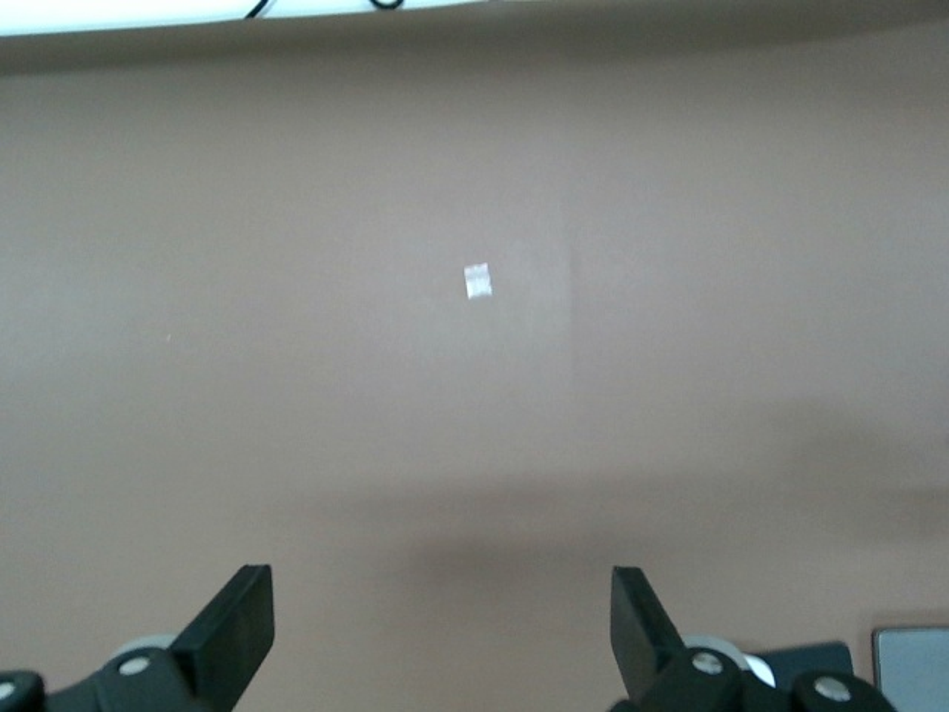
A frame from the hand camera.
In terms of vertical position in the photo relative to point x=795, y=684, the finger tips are further up.
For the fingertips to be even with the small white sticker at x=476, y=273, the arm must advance 424 millimetres.
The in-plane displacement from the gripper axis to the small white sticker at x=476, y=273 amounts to 7 millimetres right and 114 millimetres up.
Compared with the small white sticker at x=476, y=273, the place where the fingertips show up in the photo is lower.
